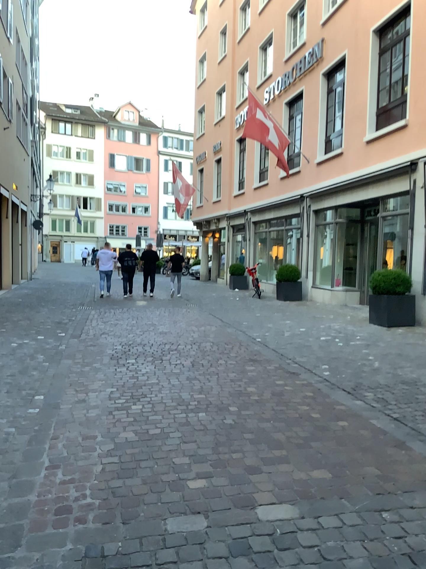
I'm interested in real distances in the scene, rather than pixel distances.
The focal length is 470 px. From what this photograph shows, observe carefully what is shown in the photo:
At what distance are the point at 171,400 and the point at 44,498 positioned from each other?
176 cm

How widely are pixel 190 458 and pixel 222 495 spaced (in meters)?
0.50

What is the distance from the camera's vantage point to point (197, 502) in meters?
2.46

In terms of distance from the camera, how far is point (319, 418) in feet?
12.5

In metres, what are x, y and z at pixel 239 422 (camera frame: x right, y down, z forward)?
(0.21, 1.11, 3.64)

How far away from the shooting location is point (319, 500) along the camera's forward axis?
2.48 meters

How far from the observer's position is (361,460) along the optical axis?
3004 millimetres

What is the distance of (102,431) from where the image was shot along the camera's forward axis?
345 centimetres

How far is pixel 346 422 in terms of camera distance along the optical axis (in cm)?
372

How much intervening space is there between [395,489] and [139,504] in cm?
140

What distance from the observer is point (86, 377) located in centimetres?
493

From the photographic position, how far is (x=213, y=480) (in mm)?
2693

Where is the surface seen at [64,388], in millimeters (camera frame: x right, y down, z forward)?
(-1421, 1062, 4543)

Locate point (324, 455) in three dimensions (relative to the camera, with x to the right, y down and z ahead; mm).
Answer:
(722, 1144, 3053)

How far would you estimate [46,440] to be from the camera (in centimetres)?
332
